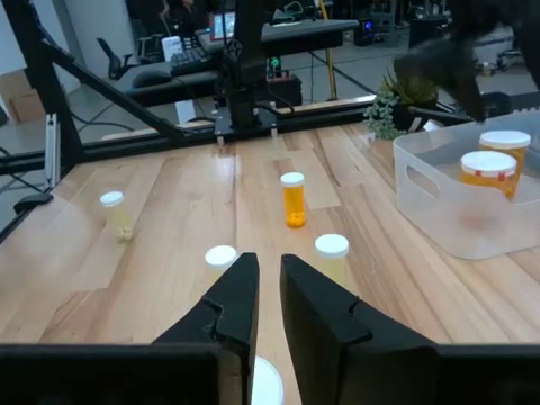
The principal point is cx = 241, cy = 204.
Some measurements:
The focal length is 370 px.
How is the bottle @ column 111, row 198 positioned relative to the camera? Give its x, y, z in mm, where the axes are x right, y up, z backward. [-152, 7, -432]
